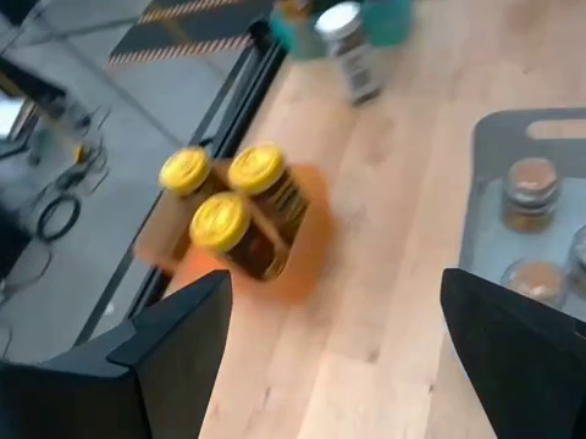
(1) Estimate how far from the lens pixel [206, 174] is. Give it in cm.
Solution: 38.0 centimeters.
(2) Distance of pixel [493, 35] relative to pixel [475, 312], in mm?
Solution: 495 millimeters.
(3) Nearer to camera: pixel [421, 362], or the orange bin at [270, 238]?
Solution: Pixel [421, 362].
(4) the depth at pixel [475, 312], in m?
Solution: 0.088 meters.
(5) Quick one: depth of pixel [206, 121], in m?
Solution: 2.100 meters.
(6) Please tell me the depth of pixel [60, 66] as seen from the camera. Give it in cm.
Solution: 335.7 centimeters.
